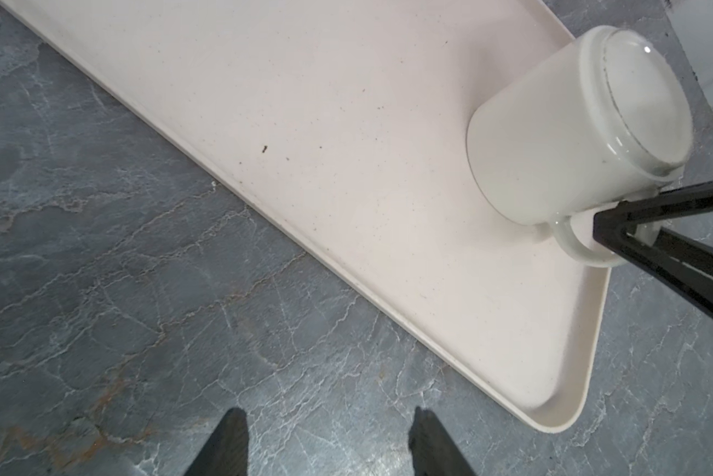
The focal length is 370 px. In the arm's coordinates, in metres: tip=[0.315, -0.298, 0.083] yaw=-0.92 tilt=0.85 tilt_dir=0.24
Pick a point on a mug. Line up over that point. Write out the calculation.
Mug: pixel (582, 136)
Going straight down, the gripper lands at: (261, 388)
Offset right in the picture: about 0.127 m
Offset up in the picture: about 0.103 m
Picture right, in the arm's axes = (cos(yaw), sin(yaw)) = (cos(-0.92), sin(-0.92)) = (0.606, -0.796)
Picture up, in the arm's axes = (-sin(yaw), cos(yaw)) = (0.796, 0.606)
Move = offset right * picture right + offset up * picture up = 0.127 * (0.606, -0.796) + 0.103 * (0.796, 0.606) = (0.159, -0.039) m
New position = tip + move = (0.315, -0.298) + (0.159, -0.039) = (0.474, -0.337) m
Length of the move = sqrt(0.159^2 + (-0.039)^2) = 0.164 m
Lined up already (within 0.02 m)? 0.164 >= 0.02, so no
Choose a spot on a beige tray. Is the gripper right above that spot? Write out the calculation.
Beige tray: pixel (312, 61)
Going straight down, the gripper lands at: (261, 388)
Offset right in the picture: about 0.019 m
Offset up in the picture: about 0.155 m
Picture right, in the arm's axes = (cos(yaw), sin(yaw)) = (cos(-0.92), sin(-0.92)) = (0.606, -0.796)
Picture up, in the arm's axes = (-sin(yaw), cos(yaw)) = (0.796, 0.606)
Move = offset right * picture right + offset up * picture up = 0.019 * (0.606, -0.796) + 0.155 * (0.796, 0.606) = (0.135, 0.079) m
New position = tip + move = (0.315, -0.298) + (0.135, 0.079) = (0.450, -0.219) m
Length of the move = sqrt(0.135^2 + 0.079^2) = 0.156 m
Lined up (within 0.02 m)? 0.156 >= 0.02, so no
